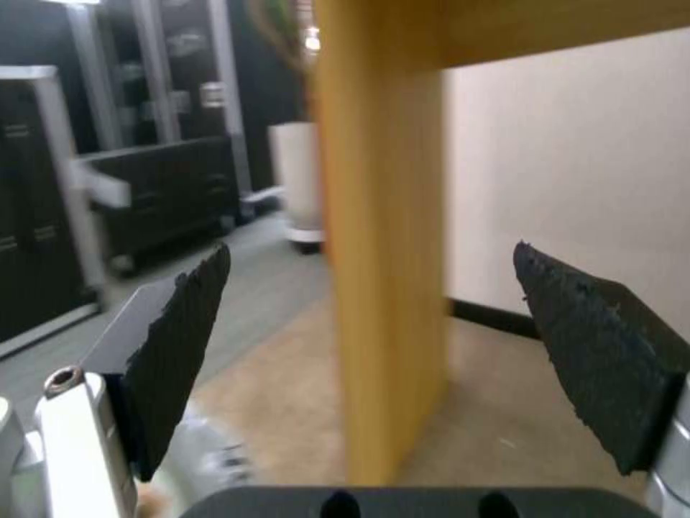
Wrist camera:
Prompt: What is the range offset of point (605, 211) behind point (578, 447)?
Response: 17.7 centimetres

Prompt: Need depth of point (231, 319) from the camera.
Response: 121.6 centimetres

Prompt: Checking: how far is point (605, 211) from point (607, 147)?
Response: 11.3 centimetres

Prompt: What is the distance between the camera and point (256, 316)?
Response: 120.7 centimetres

